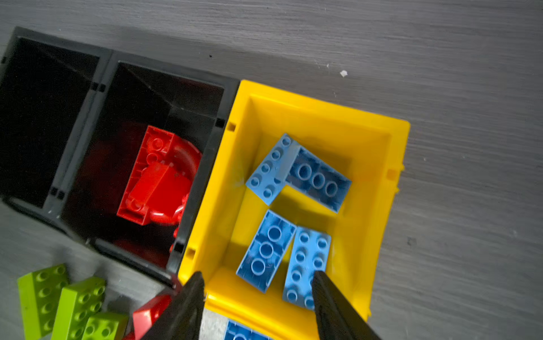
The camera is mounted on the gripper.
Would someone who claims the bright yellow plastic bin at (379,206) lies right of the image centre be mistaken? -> No
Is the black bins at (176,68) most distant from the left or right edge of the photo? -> Right
